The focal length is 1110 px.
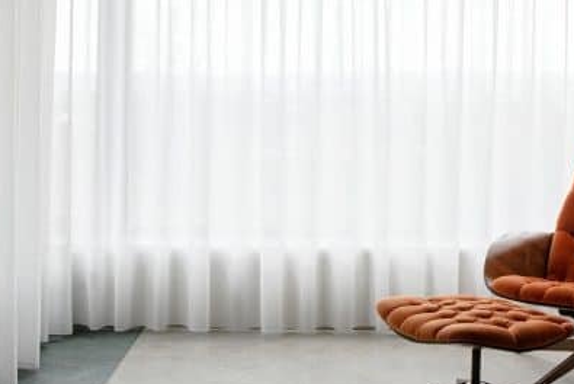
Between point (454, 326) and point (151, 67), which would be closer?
point (454, 326)

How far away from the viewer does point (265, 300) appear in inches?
230

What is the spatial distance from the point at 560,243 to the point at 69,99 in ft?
8.49

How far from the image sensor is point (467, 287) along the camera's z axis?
5.87 m

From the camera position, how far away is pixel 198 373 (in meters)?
5.07

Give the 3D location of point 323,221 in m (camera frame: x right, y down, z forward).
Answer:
(0.19, 0.16, 5.92)

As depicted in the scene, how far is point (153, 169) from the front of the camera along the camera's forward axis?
5.90 meters

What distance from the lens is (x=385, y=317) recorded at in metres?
4.38

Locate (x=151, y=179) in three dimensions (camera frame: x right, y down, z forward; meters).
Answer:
(-0.71, -0.07, 5.90)

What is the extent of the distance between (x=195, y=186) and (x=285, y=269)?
0.65m

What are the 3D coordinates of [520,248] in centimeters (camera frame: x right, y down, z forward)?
(106, 25, 502)

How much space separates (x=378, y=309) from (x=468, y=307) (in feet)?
1.16

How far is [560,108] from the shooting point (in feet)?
19.0

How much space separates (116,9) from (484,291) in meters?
2.45

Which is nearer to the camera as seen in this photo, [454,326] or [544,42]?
[454,326]

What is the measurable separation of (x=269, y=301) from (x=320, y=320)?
0.31 meters

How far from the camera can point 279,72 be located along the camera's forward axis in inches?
229

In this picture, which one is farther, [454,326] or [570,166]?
[570,166]

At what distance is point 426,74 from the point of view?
5.82 metres

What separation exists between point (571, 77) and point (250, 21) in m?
1.72

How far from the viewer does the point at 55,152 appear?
575 cm
